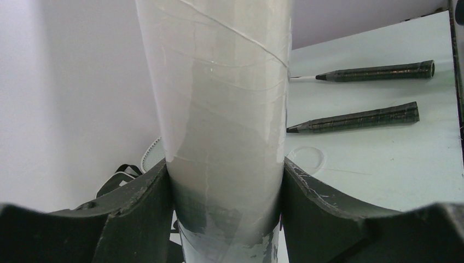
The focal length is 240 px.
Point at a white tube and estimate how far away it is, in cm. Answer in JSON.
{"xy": [216, 41], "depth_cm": 7.7}
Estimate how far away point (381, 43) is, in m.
0.52
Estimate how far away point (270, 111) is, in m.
0.09
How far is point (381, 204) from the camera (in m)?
0.29
